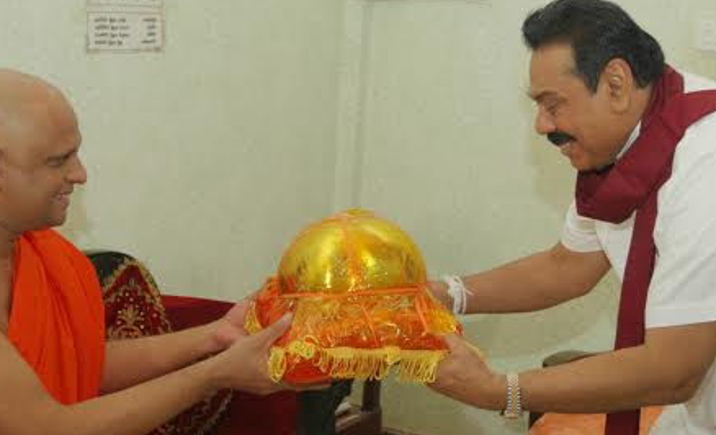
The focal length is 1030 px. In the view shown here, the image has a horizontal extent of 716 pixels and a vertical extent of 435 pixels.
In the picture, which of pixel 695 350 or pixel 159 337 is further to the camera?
pixel 159 337

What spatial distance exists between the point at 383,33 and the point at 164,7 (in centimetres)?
112

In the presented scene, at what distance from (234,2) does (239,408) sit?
1.48 m

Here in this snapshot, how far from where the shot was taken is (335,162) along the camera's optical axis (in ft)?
14.5

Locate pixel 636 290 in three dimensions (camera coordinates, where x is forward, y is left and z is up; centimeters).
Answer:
(232, -62, -16)

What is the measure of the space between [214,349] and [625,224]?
1046 millimetres

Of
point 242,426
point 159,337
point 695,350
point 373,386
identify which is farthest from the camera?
point 373,386

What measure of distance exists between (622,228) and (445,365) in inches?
25.7

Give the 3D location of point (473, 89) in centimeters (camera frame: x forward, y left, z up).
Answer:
(405, -45, 50)

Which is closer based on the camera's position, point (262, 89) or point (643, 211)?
point (643, 211)

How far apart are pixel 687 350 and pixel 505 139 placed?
206 cm

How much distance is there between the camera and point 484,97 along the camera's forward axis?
158 inches

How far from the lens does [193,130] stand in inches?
142

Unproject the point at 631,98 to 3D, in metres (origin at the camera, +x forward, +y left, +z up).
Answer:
(2.22, -0.58, 0.25)

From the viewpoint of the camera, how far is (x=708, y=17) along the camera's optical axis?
3567 mm

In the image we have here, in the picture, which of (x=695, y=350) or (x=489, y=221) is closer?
(x=695, y=350)

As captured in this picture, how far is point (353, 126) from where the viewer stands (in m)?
4.34

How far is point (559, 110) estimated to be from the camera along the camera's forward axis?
7.37ft

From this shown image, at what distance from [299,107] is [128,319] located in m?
1.51

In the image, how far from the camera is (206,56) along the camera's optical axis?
3611 mm

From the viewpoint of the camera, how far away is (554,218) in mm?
3956

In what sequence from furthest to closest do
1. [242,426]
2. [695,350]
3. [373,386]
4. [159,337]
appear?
[373,386] → [242,426] → [159,337] → [695,350]

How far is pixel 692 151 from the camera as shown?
2.10 metres
